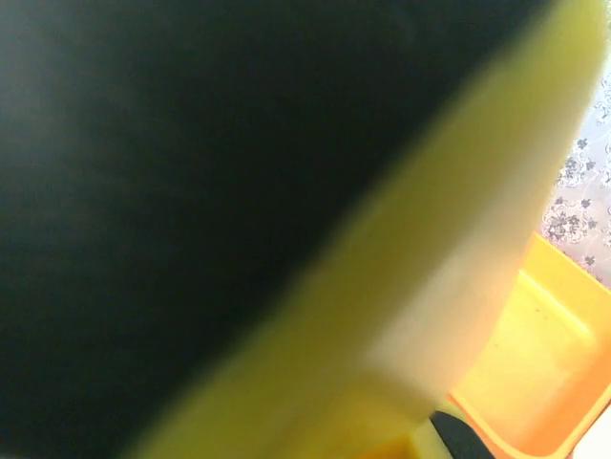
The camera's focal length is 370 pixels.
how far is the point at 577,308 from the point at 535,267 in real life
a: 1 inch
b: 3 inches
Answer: b: 3 inches
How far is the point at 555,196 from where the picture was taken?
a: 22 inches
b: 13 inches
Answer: a: 22 inches
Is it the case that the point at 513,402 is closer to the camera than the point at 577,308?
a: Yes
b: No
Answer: a: Yes
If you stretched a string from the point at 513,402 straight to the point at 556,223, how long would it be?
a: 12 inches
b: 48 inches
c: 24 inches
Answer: a: 12 inches
